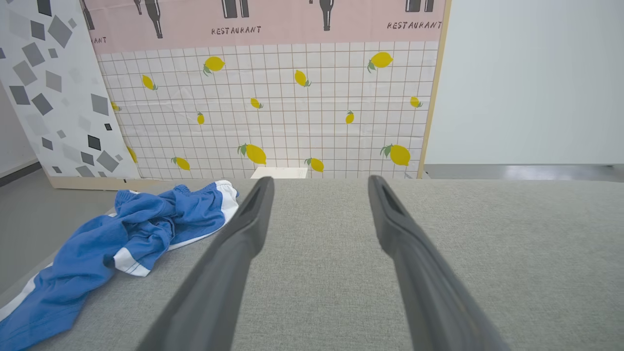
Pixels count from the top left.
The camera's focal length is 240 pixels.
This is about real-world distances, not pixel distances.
The estimated distance from pixel (x=337, y=207) to pixel (x=565, y=152) is 1328 millimeters.
In this image, the depth of pixel (x=134, y=206) is roughly 297 millimeters.
From where the picture was taken, pixel (x=337, y=207) is about 370 millimeters away.
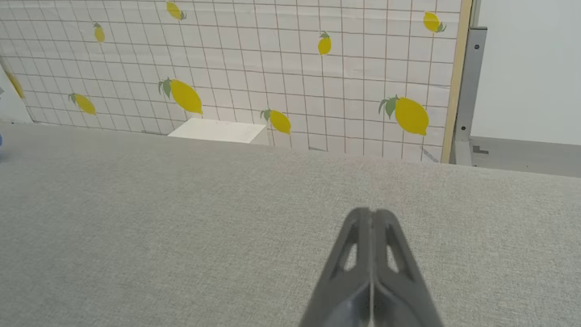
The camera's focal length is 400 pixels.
The estimated distance from pixel (x=518, y=312) to pixel (x=248, y=294) is 187 millimeters.
In this image, the depth of pixel (x=248, y=294) is roughly 289 millimeters.
From where the picture was taken, pixel (x=512, y=90) is about 940 millimeters away.
